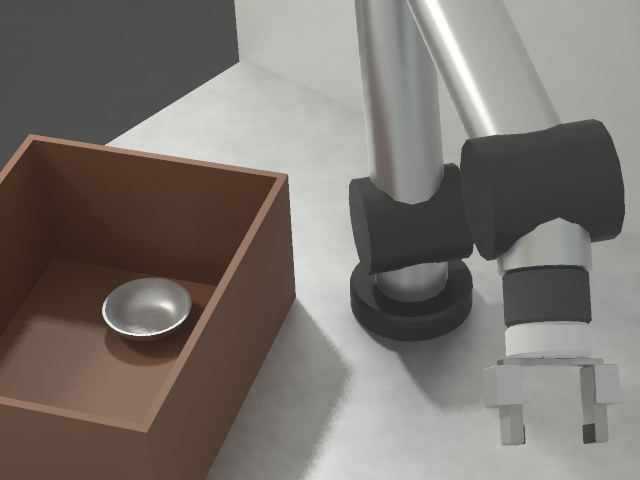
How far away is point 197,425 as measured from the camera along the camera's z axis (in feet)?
5.605

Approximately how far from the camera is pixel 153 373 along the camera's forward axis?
1.880 meters

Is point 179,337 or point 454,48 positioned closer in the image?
point 454,48

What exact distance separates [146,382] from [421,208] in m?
0.344

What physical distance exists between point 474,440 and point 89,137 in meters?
1.750

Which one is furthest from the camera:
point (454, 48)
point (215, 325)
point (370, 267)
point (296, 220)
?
point (296, 220)

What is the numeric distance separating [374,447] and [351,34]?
0.618m

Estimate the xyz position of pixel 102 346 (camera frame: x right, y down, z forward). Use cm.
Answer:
(-23.6, 11.5, 191.8)

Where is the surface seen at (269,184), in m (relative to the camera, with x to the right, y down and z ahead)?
(-0.053, -0.059, 1.874)

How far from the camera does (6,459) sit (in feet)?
5.438

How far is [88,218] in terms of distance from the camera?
198.6cm

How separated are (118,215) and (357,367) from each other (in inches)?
12.71

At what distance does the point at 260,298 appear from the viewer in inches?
72.58

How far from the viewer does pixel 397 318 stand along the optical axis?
1888mm

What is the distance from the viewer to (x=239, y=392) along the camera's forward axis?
1.824 m

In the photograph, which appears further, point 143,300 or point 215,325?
point 143,300

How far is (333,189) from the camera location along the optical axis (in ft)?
6.981
